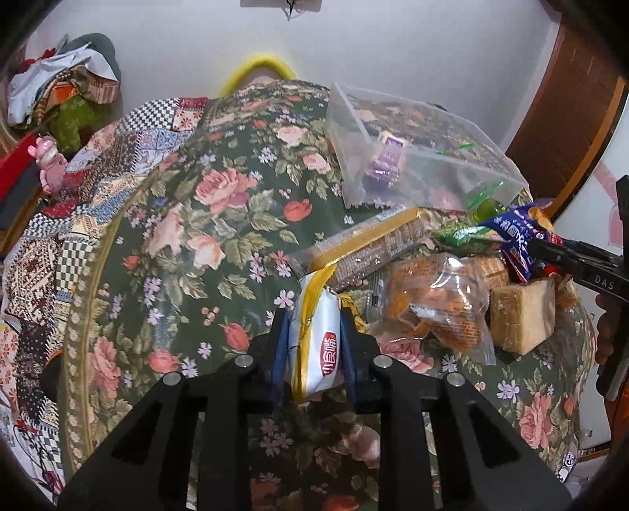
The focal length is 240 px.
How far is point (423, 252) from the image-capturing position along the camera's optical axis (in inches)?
8.18

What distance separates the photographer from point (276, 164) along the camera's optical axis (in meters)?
0.26

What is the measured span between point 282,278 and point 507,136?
2.48 metres

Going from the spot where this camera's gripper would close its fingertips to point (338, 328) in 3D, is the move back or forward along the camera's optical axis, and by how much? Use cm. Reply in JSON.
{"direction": "back", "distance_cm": 3.0}

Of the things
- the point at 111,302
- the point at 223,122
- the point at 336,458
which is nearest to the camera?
the point at 336,458

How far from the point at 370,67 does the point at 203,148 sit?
136.5 centimetres

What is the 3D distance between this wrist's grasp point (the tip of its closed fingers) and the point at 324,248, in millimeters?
58

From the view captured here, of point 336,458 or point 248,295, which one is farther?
point 248,295

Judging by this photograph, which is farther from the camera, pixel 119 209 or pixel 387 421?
pixel 119 209

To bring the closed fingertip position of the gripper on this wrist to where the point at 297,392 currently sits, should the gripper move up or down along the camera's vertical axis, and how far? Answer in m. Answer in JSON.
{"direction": "down", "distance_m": 0.018}

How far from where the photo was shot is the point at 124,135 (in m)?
0.53

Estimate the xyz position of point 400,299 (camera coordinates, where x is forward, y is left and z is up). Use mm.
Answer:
(153, -57, -30)

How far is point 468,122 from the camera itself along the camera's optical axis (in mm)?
299

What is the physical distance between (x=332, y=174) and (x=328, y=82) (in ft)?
4.21

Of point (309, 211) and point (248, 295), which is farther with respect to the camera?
point (309, 211)

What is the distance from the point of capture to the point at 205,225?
20.2cm

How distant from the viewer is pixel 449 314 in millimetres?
133

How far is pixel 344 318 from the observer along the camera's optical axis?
0.345 feet

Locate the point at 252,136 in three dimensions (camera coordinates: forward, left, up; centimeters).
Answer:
(27.5, 8.1, 15.0)

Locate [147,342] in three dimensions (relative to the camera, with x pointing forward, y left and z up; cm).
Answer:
(13.9, 12.6, -6.6)

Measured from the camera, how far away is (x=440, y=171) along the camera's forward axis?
0.20m

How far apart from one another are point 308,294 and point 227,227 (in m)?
0.13

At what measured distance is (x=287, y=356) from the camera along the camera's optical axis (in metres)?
0.09

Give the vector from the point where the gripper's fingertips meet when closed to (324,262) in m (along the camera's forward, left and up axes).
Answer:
(0.034, -0.006, 0.029)

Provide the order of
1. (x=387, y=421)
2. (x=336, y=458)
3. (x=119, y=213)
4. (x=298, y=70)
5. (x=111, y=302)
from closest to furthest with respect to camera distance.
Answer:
(x=387, y=421) → (x=336, y=458) → (x=111, y=302) → (x=119, y=213) → (x=298, y=70)

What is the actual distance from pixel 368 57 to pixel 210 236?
4.791 ft

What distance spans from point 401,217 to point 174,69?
1.47m
